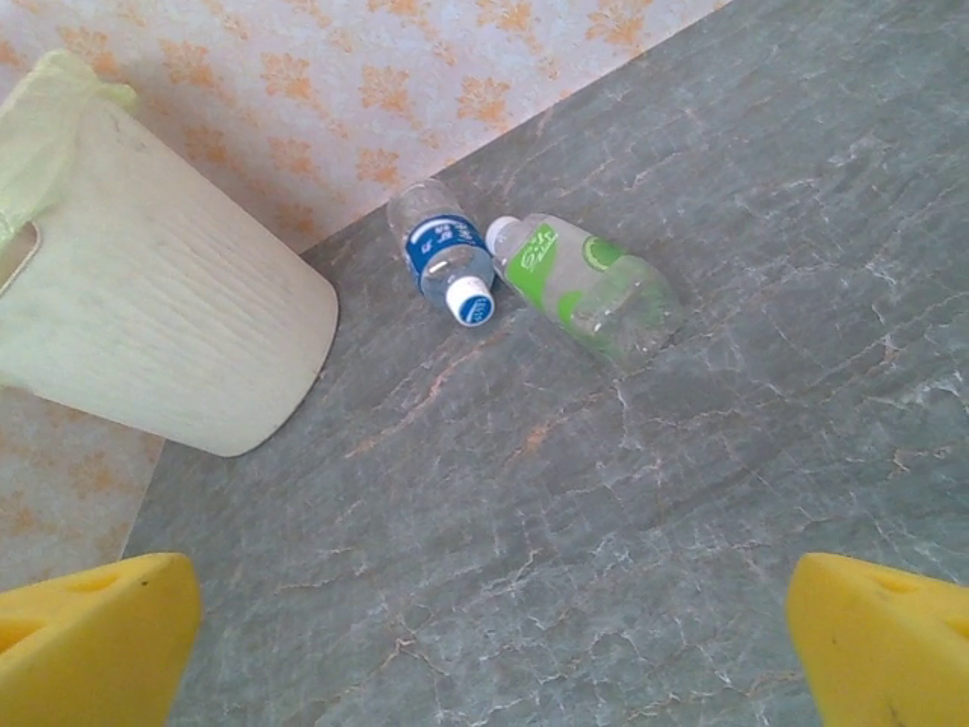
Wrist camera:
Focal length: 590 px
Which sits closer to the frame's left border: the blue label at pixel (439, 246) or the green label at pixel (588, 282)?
the blue label
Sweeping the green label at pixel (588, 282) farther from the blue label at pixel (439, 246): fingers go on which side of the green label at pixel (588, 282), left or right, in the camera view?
left
